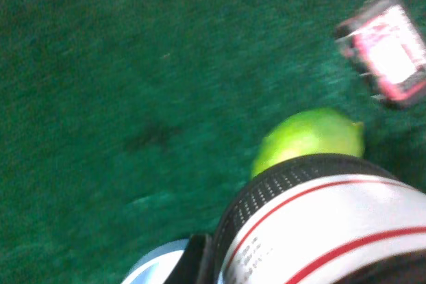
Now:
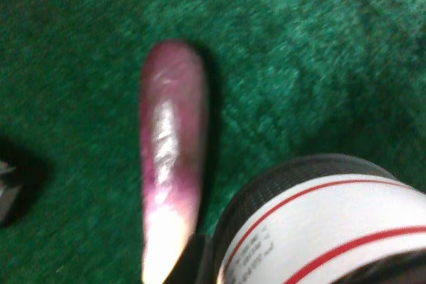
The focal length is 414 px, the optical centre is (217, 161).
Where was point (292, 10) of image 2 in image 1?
out of view
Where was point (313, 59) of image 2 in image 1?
out of view
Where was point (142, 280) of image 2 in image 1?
out of view
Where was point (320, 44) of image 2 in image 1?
out of view
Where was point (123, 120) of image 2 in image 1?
out of view
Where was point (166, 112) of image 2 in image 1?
out of view
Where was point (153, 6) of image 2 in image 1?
out of view
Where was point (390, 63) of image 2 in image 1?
out of view
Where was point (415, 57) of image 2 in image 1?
out of view
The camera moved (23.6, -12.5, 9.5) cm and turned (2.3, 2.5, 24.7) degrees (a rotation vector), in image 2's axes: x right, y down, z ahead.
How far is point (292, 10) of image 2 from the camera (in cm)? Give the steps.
Match in image 1: out of view, so can't triangulate
Depth by eye ≈ 30.0 cm
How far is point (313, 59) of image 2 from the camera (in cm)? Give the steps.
Match in image 1: out of view, so can't triangulate
Depth by eye ≈ 30.1 cm
